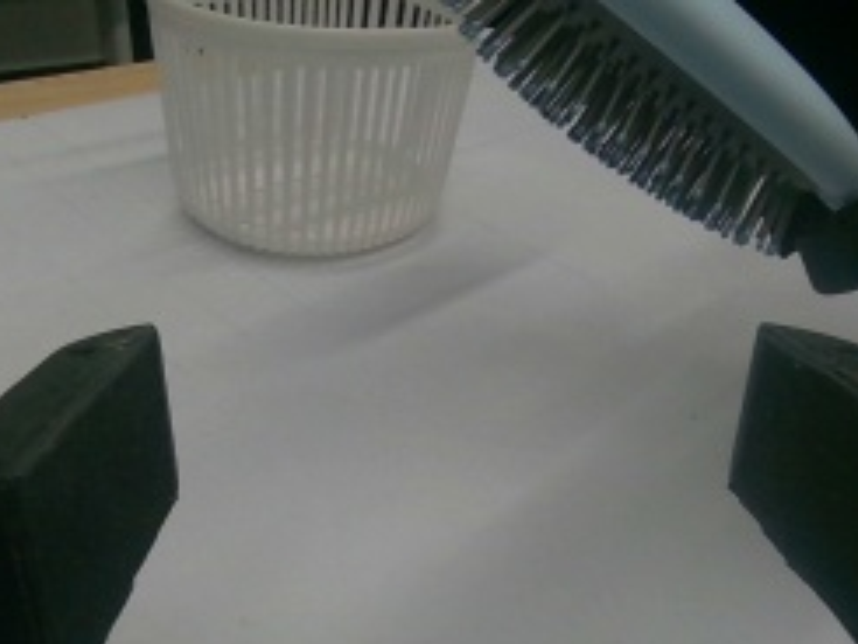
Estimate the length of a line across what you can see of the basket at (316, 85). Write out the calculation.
Real size ≈ 12.1 cm
Edge pixels: (166, 127), (457, 127)
Size in the image = 457 − 166 = 291 px
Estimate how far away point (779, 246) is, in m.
0.213
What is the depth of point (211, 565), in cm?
20.5
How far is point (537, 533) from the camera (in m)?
0.232
